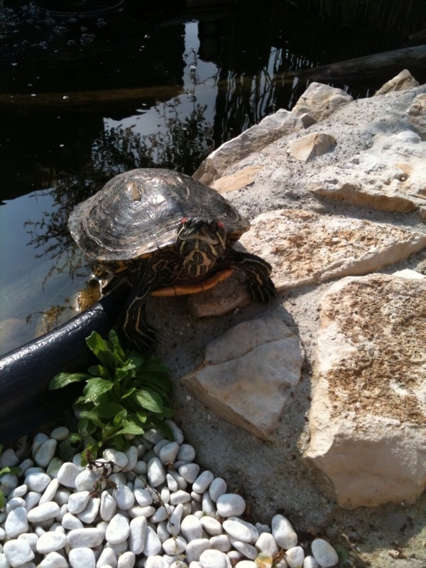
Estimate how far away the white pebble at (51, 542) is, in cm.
54.9
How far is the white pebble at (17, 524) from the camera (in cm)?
56.8
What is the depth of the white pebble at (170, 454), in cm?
63.4
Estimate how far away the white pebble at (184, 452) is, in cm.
64.0
